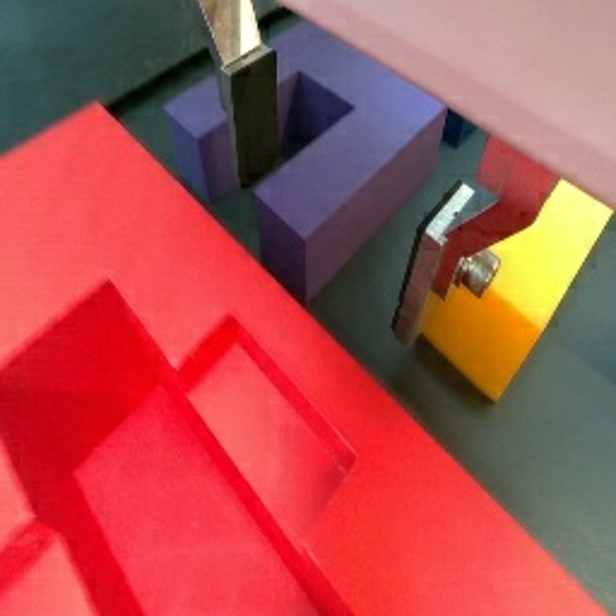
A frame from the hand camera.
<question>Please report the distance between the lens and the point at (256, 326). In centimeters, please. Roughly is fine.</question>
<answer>~9 cm</answer>
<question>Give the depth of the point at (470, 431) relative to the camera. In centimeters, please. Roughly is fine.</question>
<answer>~14 cm</answer>
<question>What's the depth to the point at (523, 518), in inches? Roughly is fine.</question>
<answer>~5 in</answer>
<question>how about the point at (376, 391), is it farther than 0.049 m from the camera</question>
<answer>yes</answer>
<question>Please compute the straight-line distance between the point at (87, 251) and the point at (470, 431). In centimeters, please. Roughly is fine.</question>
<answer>~13 cm</answer>
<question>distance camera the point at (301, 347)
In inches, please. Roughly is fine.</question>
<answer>~4 in</answer>
